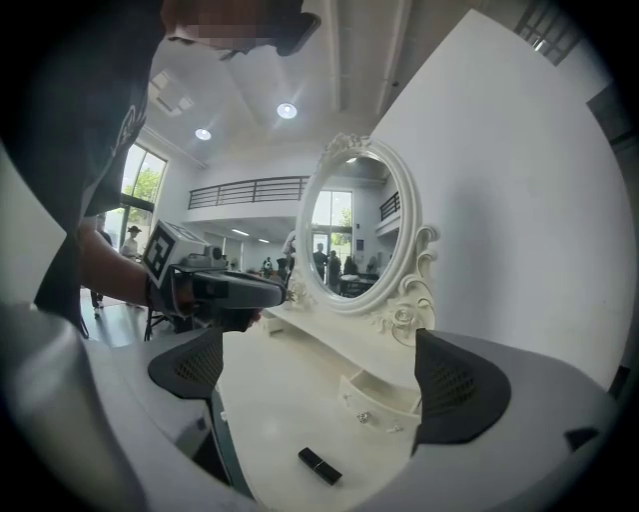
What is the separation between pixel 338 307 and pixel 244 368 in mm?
358

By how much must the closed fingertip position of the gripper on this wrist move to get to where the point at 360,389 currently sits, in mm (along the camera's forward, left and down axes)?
(140, -95, 231)

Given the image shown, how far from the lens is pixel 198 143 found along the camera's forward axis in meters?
3.495

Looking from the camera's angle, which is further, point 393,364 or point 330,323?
point 330,323

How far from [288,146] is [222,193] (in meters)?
2.663

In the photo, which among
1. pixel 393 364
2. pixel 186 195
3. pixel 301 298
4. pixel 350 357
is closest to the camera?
pixel 393 364

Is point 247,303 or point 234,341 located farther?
point 234,341

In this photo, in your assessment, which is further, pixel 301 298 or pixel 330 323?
pixel 301 298

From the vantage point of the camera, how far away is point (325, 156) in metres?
0.612

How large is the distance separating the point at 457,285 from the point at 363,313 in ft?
1.274

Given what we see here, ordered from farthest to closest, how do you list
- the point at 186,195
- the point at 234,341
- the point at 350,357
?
the point at 186,195, the point at 234,341, the point at 350,357

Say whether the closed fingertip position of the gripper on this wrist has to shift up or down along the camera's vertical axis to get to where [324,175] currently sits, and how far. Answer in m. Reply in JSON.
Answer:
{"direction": "up", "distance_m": 0.433}

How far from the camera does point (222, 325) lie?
16.8 cm

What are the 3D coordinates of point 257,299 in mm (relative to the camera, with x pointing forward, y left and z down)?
(153, 67, 49)

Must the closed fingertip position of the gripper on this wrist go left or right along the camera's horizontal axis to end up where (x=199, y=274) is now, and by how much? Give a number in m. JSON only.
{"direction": "left", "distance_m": 0.123}

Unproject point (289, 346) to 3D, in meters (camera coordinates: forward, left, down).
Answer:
(0.505, 0.112, 0.344)

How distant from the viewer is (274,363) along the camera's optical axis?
1.289ft

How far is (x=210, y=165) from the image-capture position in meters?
4.309

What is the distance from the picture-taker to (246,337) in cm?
52.9

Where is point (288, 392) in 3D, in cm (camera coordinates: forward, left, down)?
(28.2, 7.4, 33.2)

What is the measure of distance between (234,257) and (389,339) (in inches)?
243.90

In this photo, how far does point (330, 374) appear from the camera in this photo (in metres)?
0.360

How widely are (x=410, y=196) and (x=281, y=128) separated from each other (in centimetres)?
518.0

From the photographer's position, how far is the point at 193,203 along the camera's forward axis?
13.806 feet

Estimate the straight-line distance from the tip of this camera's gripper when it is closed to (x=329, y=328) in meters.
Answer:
0.461

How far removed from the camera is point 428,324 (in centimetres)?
29.9

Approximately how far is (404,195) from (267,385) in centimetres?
61.8
